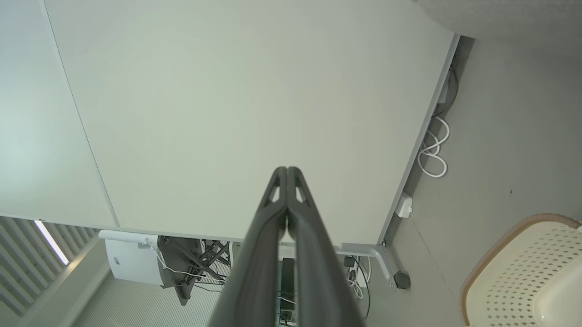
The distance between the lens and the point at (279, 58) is 627 mm.
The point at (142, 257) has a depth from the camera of 1117 mm.
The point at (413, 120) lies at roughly 708 mm from the camera.
